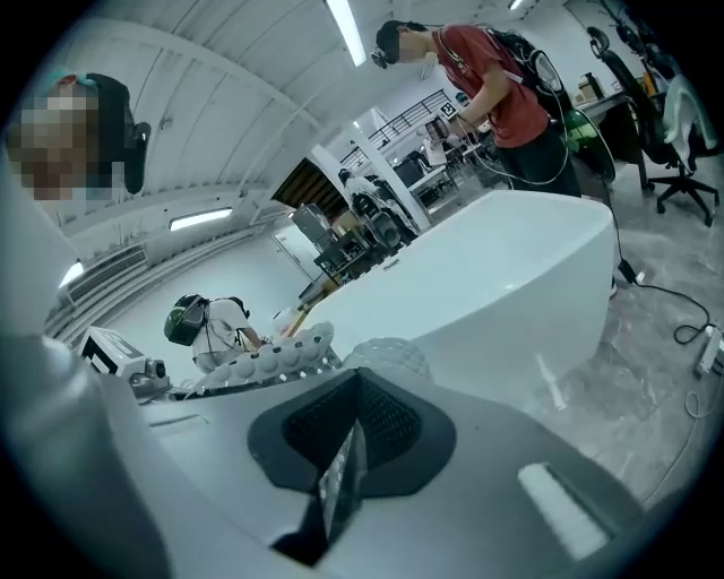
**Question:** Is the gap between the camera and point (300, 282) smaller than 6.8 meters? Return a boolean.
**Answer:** true

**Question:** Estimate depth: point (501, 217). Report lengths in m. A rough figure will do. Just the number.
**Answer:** 0.5

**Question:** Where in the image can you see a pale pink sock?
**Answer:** not in frame

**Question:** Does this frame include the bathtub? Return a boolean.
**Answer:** true

